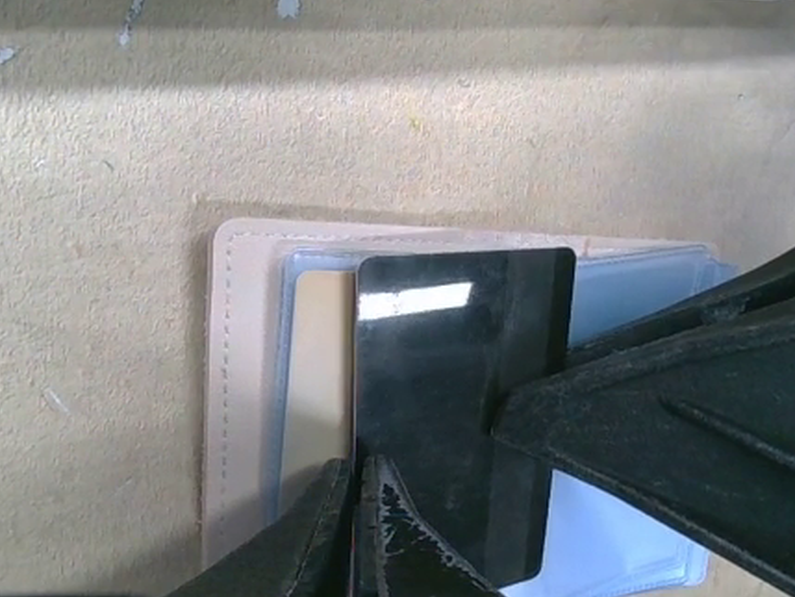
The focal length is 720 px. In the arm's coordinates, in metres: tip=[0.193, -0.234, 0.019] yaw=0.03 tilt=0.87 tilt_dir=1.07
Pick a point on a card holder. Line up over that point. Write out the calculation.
Card holder: at (238, 382)
Going straight down, the gripper lands at: (328, 459)
Gap right in the picture ~ -0.020 m
Gap up in the picture ~ 0.019 m
Picture right, in the arm's axes = (cos(yaw), sin(yaw)) = (cos(0.03), sin(0.03)) = (1.000, 0.030)
Picture up, in the arm's axes = (-sin(yaw), cos(yaw)) = (-0.030, 1.000)
Move = gap right * picture right + gap up * picture up = -0.020 * (1.000, 0.030) + 0.019 * (-0.030, 1.000) = (-0.021, 0.018) m
New position = tip + move = (0.193, -0.234) + (-0.021, 0.018) = (0.172, -0.216) m
Length of the move = sqrt((-0.021)**2 + 0.018**2) = 0.028 m
Lined up before the move (within 0.02 m)? 0.028 >= 0.02, so no
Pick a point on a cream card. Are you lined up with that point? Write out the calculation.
Cream card: at (321, 364)
Going straight down, the gripper lands at: (328, 459)
Gap right in the picture ~ -0.002 m
Gap up in the picture ~ 0.021 m
Picture right, in the arm's axes = (cos(yaw), sin(yaw)) = (cos(0.03), sin(0.03)) = (1.000, 0.030)
Picture up, in the arm's axes = (-sin(yaw), cos(yaw)) = (-0.030, 1.000)
Move = gap right * picture right + gap up * picture up = -0.002 * (1.000, 0.030) + 0.021 * (-0.030, 1.000) = (-0.003, 0.021) m
New position = tip + move = (0.193, -0.234) + (-0.003, 0.021) = (0.190, -0.213) m
Length of the move = sqrt((-0.003)**2 + 0.021**2) = 0.021 m
Lined up (within 0.02 m)? 0.021 >= 0.02, so no
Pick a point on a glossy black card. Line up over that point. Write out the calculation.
Glossy black card: at (441, 401)
Going straight down, the gripper lands at: (328, 459)
Gap right in the picture ~ 0.024 m
Gap up in the picture ~ 0.012 m
Picture right, in the arm's axes = (cos(yaw), sin(yaw)) = (cos(0.03), sin(0.03)) = (1.000, 0.030)
Picture up, in the arm's axes = (-sin(yaw), cos(yaw)) = (-0.030, 1.000)
Move = gap right * picture right + gap up * picture up = 0.024 * (1.000, 0.030) + 0.012 * (-0.030, 1.000) = (0.024, 0.013) m
New position = tip + move = (0.193, -0.234) + (0.024, 0.013) = (0.217, -0.221) m
Length of the move = sqrt(0.024**2 + 0.013**2) = 0.027 m
Lined up before the move (within 0.02 m)? 0.027 >= 0.02, so no
